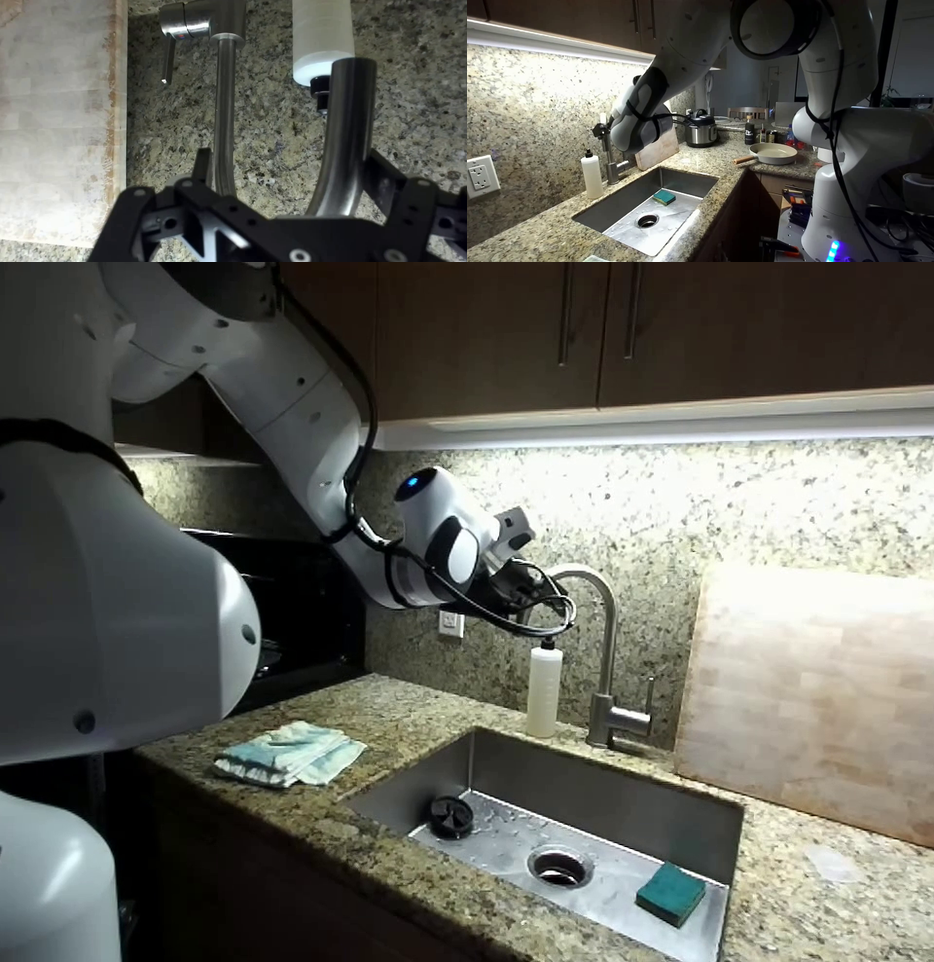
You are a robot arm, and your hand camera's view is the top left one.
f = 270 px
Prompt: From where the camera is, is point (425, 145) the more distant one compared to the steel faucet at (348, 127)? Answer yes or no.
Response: yes

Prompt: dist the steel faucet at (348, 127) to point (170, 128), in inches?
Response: approximately 11.8 in

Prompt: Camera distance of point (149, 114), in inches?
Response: approximately 16.4 in

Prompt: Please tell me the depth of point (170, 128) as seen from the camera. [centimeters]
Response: approximately 40.1 cm

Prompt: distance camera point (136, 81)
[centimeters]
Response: approximately 43.6 cm

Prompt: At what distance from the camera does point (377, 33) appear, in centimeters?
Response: approximately 35.4 cm

